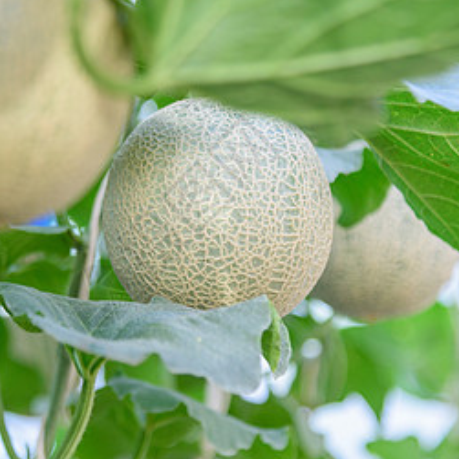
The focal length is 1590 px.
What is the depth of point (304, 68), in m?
0.72
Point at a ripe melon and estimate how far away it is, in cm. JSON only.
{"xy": [216, 209], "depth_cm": 97.2}
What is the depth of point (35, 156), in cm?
75.8
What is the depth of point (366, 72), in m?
0.72
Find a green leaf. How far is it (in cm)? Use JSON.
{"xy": [150, 331], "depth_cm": 87.6}
